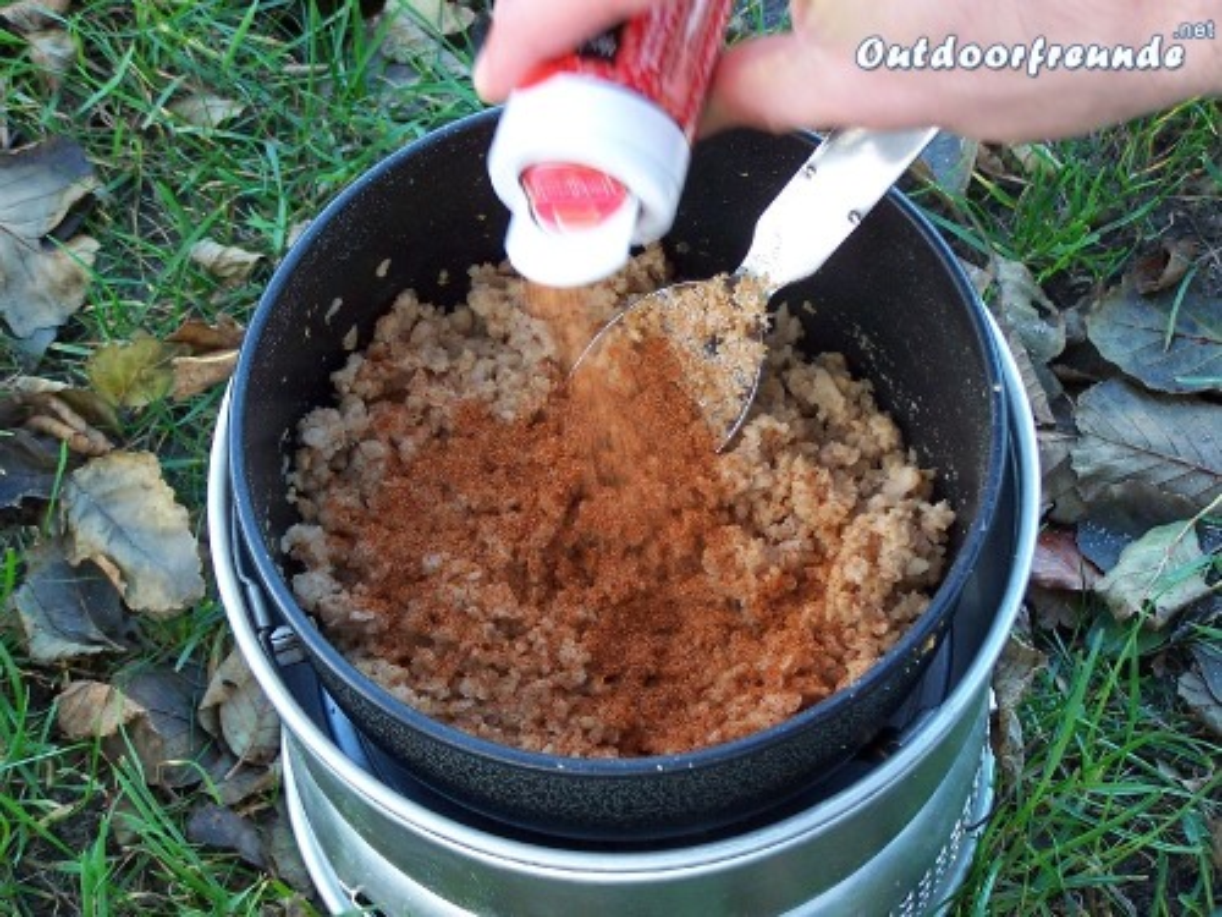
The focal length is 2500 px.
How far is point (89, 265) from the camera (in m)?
0.722
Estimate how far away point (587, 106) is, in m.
0.476
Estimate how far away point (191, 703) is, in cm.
65.8
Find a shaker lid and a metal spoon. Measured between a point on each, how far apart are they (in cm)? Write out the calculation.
Shaker lid: at (570, 226), depth: about 48.8 cm
Metal spoon: at (766, 267), depth: about 58.8 cm
Offset in the image plane: about 4.4 cm
Depth offset = 58.8 - 48.8 = 10.0 cm
Straight-line distance = sqrt(offset in the image plane^2 + depth offset^2) = sqrt(4.4^2 + 10.0^2) = 10.9 cm
